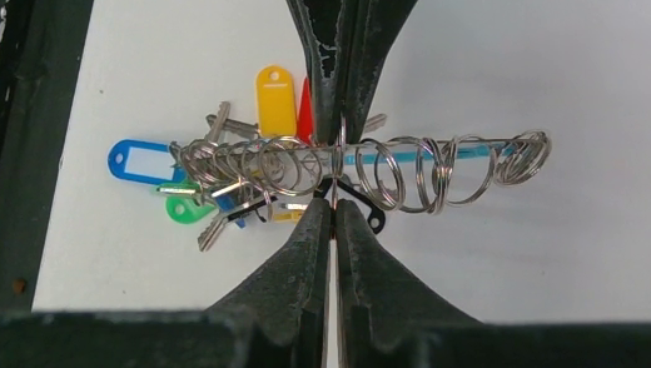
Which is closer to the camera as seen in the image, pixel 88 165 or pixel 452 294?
pixel 88 165

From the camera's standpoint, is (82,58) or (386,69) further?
(386,69)

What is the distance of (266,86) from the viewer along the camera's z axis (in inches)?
12.63

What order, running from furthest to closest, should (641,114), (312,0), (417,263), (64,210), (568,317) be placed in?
(641,114) > (568,317) > (417,263) > (64,210) > (312,0)

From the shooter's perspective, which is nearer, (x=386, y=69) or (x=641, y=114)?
(x=386, y=69)

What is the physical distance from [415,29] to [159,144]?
0.588ft

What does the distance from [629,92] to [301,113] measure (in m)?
0.251

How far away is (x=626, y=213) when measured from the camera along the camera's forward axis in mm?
383

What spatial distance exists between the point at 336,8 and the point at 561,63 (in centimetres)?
31.0

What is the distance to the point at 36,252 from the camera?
11.60 inches

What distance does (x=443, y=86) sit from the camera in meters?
0.354

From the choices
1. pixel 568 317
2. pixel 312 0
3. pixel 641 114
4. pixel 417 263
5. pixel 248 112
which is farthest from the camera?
pixel 641 114

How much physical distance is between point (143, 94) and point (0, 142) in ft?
0.258

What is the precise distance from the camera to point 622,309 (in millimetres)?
377

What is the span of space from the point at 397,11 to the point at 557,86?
29.4cm

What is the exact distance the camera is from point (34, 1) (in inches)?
11.91

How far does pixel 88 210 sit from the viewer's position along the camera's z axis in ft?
0.975

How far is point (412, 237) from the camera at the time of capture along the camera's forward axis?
34.2cm

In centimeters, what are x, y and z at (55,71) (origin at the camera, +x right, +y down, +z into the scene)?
(-15.2, -6.3, 30.2)

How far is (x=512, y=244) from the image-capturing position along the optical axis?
0.359 metres

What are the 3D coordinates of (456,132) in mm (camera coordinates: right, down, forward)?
(87, -35, 355)

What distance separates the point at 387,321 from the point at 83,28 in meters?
0.294

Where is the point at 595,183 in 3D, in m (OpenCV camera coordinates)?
(0.193, -0.001, 0.378)
